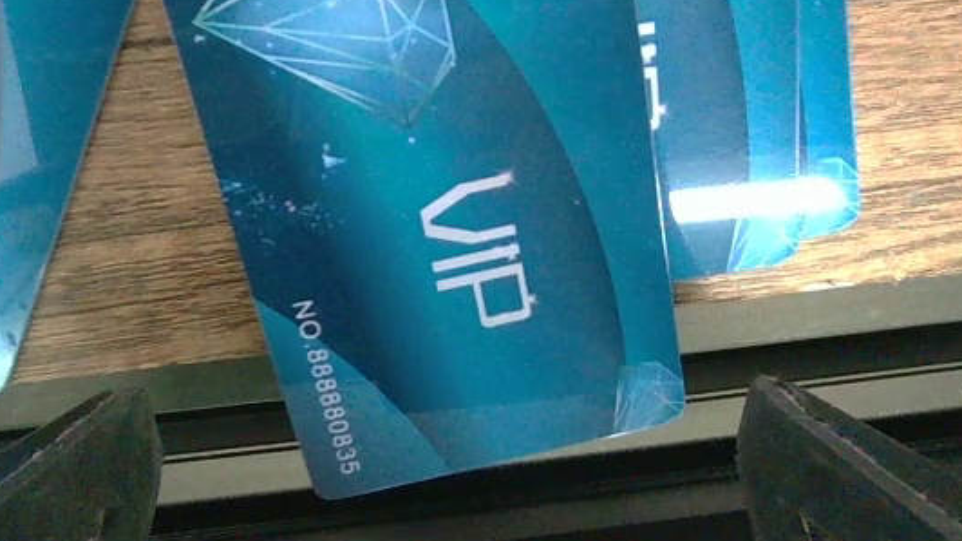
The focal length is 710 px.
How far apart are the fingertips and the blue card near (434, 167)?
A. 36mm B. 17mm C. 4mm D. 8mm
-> A.
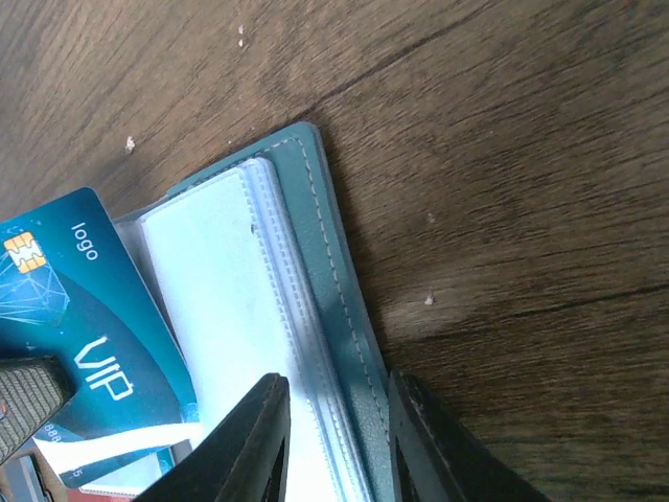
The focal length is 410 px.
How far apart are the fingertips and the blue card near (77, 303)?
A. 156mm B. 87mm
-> B.
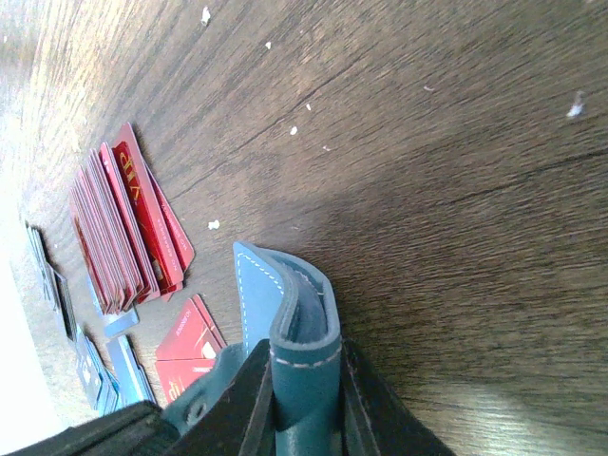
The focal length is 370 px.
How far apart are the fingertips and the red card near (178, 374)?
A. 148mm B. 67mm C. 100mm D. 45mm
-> A.
